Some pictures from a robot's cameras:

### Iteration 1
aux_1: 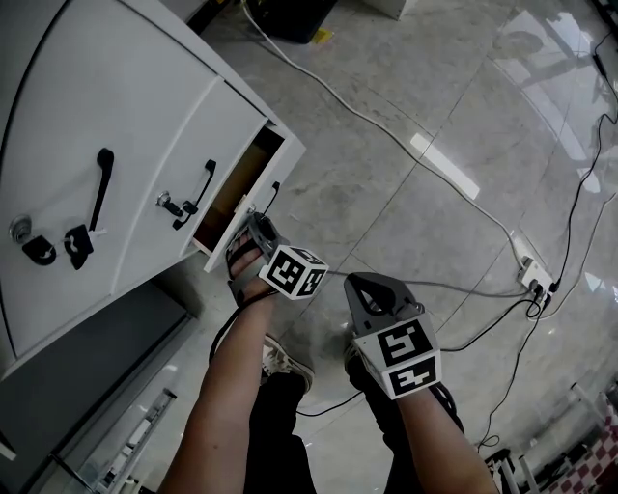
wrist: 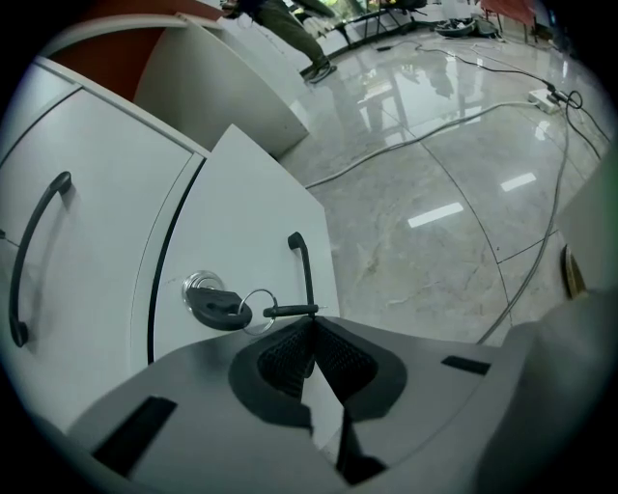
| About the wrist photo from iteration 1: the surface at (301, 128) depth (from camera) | 521 millimeters |

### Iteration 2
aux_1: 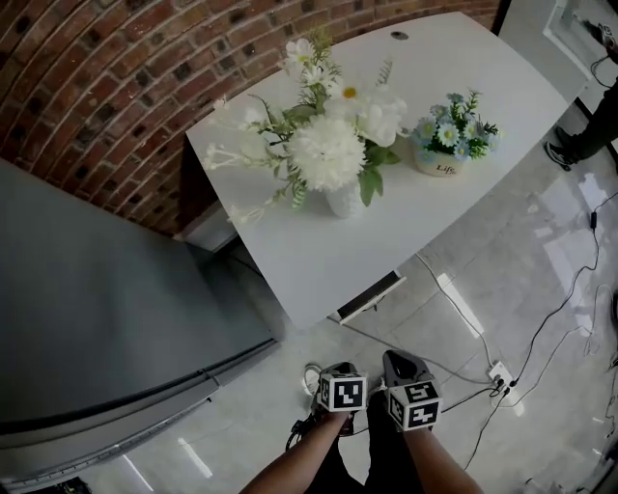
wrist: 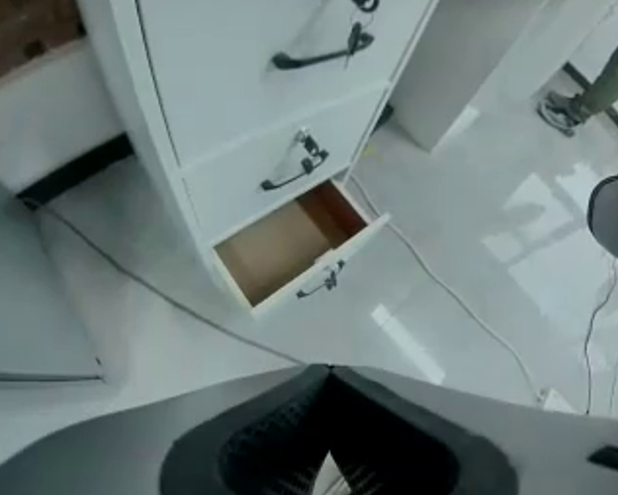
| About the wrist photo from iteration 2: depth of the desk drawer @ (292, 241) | 655 millimeters |
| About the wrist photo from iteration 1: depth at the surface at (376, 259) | 253 millimeters |
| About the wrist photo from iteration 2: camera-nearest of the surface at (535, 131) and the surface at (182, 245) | The surface at (182, 245) |
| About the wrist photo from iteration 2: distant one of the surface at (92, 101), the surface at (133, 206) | The surface at (133, 206) |
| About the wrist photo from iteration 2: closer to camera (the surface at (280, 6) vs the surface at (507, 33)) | The surface at (280, 6) |
